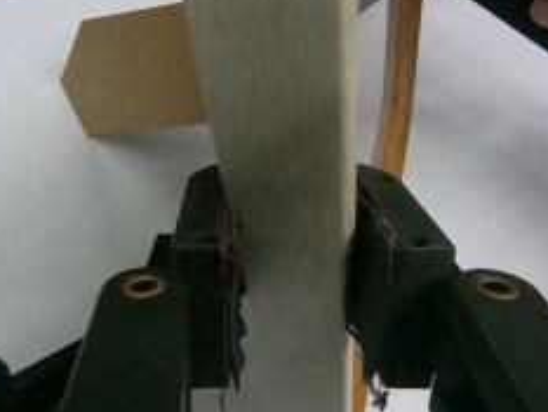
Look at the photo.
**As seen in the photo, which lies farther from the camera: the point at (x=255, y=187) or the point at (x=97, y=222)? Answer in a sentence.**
Of the pair the point at (x=255, y=187) and the point at (x=97, y=222), the one farther out is the point at (x=97, y=222).

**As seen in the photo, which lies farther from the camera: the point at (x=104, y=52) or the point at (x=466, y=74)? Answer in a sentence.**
Of the pair the point at (x=104, y=52) and the point at (x=466, y=74), the one farther out is the point at (x=466, y=74).

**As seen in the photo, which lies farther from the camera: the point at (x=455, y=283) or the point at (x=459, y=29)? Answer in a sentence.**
Of the pair the point at (x=455, y=283) and the point at (x=459, y=29), the one farther out is the point at (x=459, y=29).

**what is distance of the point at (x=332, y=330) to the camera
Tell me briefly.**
The depth of the point at (x=332, y=330) is 3.9 inches.

